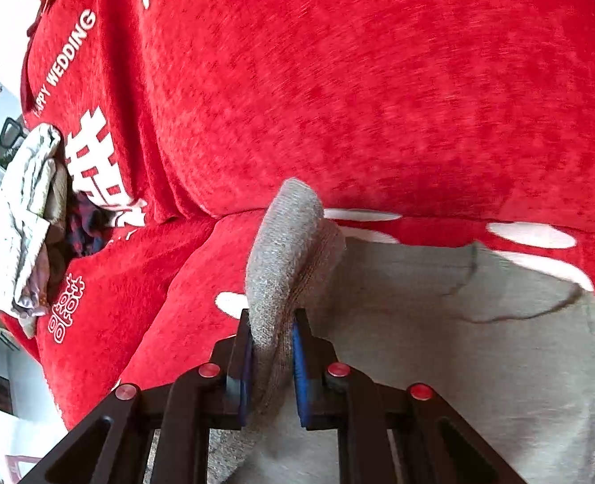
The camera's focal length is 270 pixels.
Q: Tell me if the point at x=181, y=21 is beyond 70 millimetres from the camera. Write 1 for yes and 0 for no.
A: 1
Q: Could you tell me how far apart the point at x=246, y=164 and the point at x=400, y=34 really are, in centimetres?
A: 17.9 centimetres
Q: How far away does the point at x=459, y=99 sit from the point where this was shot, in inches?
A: 4.8 inches
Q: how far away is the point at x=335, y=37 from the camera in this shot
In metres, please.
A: 0.131 metres
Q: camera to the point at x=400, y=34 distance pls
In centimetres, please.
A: 11.3 centimetres
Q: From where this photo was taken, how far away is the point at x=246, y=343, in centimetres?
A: 9.1 centimetres
